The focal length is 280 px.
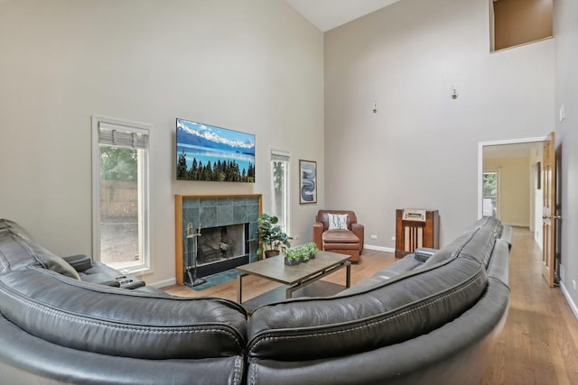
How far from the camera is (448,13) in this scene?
4.92 metres

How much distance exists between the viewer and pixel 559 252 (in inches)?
137

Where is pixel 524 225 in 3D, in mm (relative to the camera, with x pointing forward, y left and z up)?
(8727, -7456, -1059)

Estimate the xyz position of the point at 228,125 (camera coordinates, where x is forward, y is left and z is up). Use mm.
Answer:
(4316, 941, 1048)

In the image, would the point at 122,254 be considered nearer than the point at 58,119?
No

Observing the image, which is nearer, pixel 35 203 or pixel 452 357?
pixel 452 357

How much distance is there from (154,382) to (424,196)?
5425mm

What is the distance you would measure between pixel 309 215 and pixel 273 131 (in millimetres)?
2043

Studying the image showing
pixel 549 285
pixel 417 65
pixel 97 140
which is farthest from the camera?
pixel 417 65

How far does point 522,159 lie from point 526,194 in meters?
1.14

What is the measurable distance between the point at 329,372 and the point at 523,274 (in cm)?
477

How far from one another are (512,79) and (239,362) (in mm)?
5715

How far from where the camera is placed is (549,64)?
4145 millimetres

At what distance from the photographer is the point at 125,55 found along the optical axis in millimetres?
3131

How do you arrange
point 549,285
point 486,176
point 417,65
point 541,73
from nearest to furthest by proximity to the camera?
point 549,285 → point 541,73 → point 417,65 → point 486,176

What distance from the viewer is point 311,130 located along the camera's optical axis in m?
6.14

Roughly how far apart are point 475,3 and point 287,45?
3306 millimetres

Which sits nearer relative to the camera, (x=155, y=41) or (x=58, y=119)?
(x=58, y=119)

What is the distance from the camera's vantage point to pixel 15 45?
7.97 ft

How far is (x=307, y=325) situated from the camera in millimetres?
680

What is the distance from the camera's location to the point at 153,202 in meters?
3.41

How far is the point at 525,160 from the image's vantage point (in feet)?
28.8

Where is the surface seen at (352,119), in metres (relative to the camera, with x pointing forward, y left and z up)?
(6.04, -1.40, 1.60)
